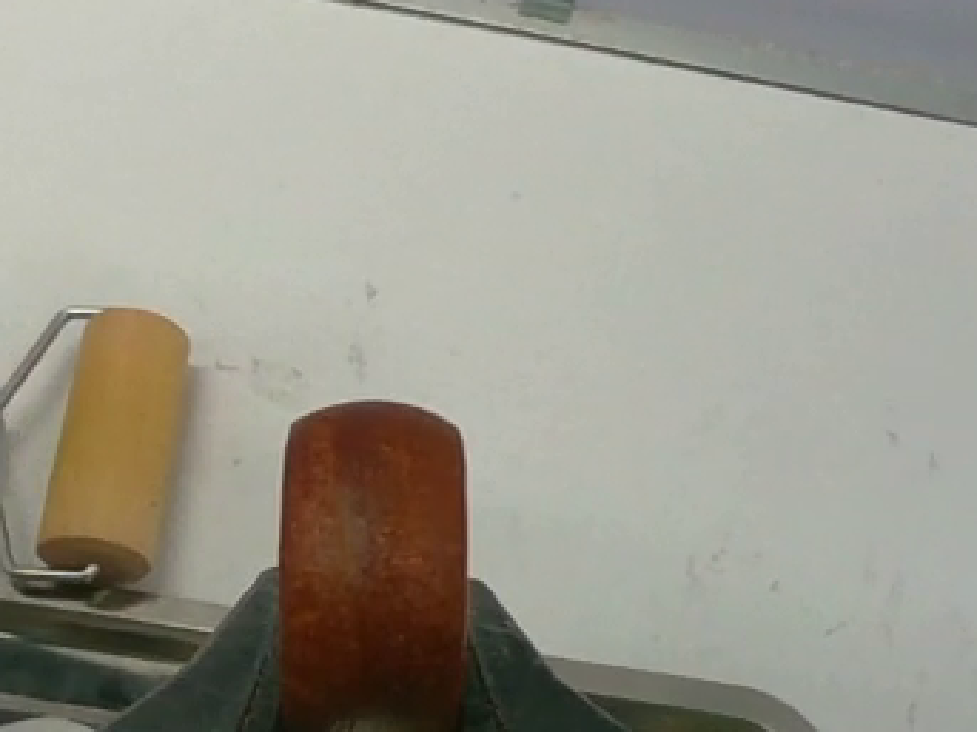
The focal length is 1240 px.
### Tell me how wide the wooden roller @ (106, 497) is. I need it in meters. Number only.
0.040

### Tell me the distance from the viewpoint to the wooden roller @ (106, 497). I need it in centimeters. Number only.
41.9

